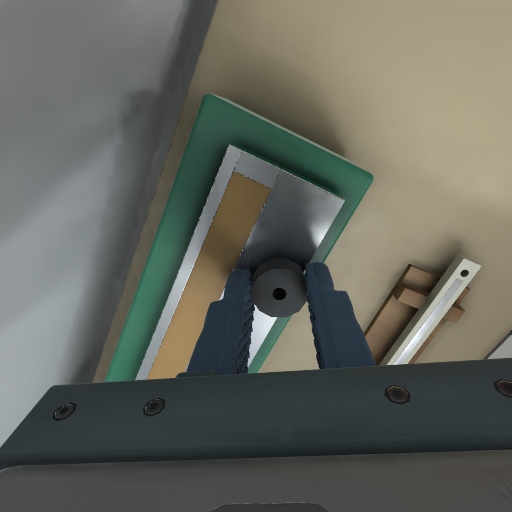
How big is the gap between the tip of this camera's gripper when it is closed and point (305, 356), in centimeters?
14.0

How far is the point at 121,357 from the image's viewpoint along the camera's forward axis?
0.21m

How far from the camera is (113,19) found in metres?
0.13

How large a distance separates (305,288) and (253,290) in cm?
2.4

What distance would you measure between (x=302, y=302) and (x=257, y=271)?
0.03 metres

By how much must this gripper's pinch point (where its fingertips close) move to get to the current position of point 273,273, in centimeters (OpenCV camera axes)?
(-0.4, -0.6, -1.3)

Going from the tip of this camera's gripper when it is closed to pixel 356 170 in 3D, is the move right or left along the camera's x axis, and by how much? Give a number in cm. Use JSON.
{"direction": "right", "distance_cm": 3.7}

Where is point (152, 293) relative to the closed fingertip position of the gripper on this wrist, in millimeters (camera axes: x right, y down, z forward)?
(-72, 8, 26)

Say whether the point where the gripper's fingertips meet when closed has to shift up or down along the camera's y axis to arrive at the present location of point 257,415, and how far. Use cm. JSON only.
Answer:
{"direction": "down", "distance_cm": 1.8}

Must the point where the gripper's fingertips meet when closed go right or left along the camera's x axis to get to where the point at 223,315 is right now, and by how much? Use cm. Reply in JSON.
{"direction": "left", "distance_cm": 2.4}

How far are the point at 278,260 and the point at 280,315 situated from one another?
27mm

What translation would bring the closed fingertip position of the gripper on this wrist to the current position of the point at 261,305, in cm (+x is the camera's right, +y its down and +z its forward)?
(-0.9, 1.0, -0.6)

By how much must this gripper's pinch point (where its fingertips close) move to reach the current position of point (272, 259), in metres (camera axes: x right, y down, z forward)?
(-0.004, -0.012, -0.004)

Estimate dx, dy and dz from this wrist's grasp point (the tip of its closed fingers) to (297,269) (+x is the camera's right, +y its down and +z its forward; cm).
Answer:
(0.8, -0.7, -0.8)

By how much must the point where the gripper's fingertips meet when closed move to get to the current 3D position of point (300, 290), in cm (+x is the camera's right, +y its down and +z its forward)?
(0.9, 0.2, -1.1)

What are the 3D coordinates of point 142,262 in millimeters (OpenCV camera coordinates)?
(-87, 5, 251)

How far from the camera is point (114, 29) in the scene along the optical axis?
0.14m

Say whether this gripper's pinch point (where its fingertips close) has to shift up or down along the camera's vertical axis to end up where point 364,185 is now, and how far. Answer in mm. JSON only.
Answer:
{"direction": "up", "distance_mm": 48}

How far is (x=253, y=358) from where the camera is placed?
0.669 ft

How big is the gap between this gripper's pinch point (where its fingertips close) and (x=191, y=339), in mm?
65
